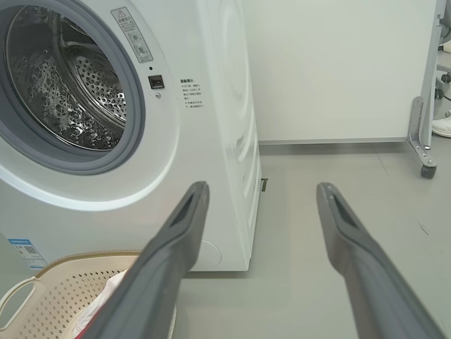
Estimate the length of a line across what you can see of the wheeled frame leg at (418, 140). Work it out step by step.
True span: about 25.4 cm
Endpoints: (412, 105), (426, 178)
Apparent span = sqrt((426 - 412)^2 + (178 - 105)^2) = 74 px
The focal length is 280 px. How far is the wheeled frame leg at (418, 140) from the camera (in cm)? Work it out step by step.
Depth = focal length * true span / apparent span = 280 * 25.4 / 74 = 96.1 cm
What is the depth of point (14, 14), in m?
0.443
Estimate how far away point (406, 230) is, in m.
0.723
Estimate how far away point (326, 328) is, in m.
0.525
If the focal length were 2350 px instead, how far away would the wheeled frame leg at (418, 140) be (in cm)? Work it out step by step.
Depth = focal length * true span / apparent span = 2350 * 25.4 / 74 = 806.6 cm
